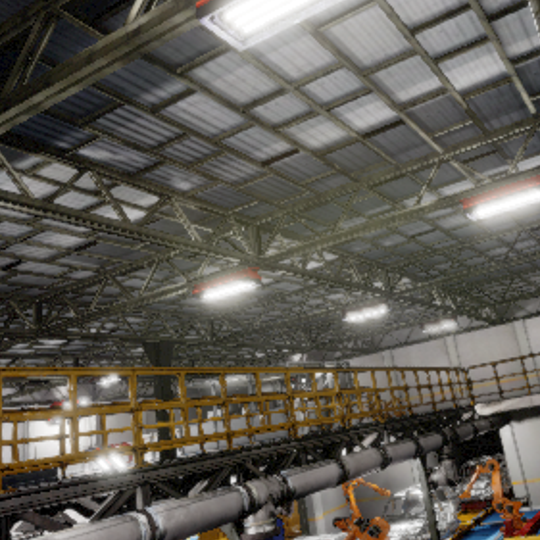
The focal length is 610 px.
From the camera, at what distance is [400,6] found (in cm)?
751

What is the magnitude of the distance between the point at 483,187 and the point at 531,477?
16.7 metres

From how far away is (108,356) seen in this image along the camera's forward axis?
3006 cm

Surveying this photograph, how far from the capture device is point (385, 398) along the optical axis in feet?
118

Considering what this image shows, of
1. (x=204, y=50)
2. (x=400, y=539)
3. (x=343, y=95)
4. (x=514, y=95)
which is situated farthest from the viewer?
(x=400, y=539)

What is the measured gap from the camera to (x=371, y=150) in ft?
38.2

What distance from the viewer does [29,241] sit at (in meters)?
14.0

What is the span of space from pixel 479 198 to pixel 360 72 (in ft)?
12.8

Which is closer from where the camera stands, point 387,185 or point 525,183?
point 525,183

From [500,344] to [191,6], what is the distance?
30957 mm

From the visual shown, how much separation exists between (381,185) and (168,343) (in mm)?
11683

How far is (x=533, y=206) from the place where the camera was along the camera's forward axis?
54.3 feet

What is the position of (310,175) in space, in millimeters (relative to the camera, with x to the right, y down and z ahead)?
(877, -1953, 12438)

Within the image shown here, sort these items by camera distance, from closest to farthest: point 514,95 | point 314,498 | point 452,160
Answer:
point 514,95 < point 452,160 < point 314,498

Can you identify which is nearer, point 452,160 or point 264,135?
point 264,135

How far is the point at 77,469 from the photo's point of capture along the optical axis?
32470 millimetres

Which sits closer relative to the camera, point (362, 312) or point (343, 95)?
point (343, 95)

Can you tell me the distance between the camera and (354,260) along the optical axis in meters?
18.9

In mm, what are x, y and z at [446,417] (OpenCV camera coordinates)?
(5915, 4828, 20123)

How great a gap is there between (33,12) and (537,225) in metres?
15.5

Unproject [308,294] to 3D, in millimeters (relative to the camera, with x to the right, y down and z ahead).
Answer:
(1490, 839, 22185)

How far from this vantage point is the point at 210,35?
25.2ft

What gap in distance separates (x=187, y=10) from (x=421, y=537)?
16.9 meters
